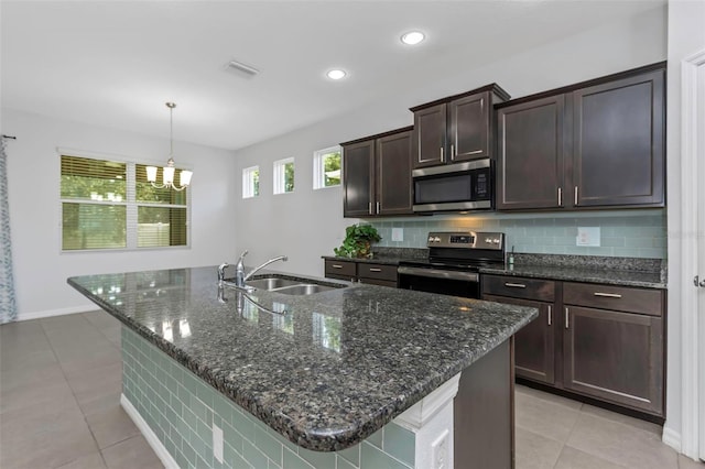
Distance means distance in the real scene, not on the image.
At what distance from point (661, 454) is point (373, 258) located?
8.57ft

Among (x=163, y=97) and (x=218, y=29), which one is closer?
(x=218, y=29)

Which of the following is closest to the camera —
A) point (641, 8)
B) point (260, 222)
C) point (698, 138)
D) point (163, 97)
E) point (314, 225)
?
point (698, 138)

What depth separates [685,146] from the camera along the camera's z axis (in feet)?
6.19

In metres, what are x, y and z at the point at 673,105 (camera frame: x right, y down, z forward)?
(1.82, -0.73, 1.97)

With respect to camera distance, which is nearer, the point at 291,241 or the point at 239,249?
the point at 291,241

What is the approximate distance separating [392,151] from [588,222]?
1.86 m

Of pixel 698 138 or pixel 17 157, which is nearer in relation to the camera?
pixel 698 138

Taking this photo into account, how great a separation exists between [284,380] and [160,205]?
20.1ft

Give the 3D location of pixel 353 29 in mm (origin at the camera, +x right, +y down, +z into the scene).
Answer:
(4, -1619, 2729)

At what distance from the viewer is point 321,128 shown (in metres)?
5.00

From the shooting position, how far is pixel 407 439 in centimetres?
75

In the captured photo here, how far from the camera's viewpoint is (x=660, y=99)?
7.00 ft

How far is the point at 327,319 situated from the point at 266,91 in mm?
3489

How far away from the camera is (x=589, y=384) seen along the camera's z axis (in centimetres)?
223

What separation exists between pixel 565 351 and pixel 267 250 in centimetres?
470

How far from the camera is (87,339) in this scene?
377 cm

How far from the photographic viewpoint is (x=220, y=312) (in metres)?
1.27

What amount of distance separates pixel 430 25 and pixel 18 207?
5.44 m

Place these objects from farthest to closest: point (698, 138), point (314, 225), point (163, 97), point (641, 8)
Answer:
point (314, 225) > point (163, 97) > point (641, 8) > point (698, 138)

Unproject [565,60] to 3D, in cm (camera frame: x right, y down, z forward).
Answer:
(177, -145, 288)

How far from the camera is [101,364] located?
3.07 meters

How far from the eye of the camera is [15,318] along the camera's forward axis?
14.7 ft
